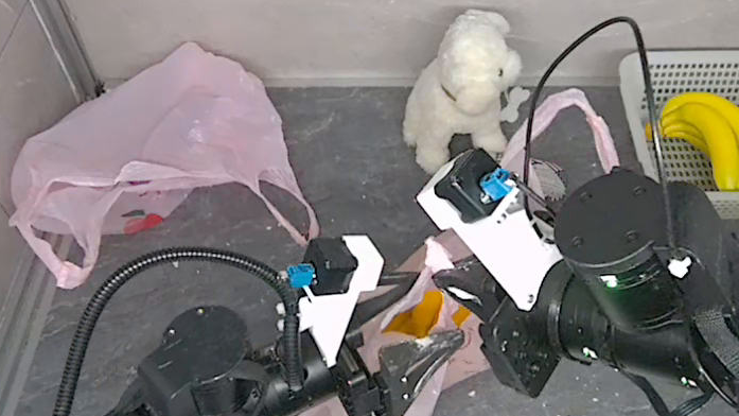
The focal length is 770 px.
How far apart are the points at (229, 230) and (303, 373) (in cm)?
52.6
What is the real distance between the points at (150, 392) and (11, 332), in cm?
65.6
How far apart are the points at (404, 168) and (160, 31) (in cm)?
44.2
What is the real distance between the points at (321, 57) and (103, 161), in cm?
40.2
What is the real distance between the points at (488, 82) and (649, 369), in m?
0.616
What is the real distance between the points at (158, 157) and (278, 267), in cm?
58.3
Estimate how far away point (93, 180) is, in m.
0.943
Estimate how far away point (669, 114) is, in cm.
112.4
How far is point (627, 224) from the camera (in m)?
0.357
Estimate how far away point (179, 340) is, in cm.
49.8
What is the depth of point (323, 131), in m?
1.175
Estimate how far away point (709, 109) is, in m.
1.089
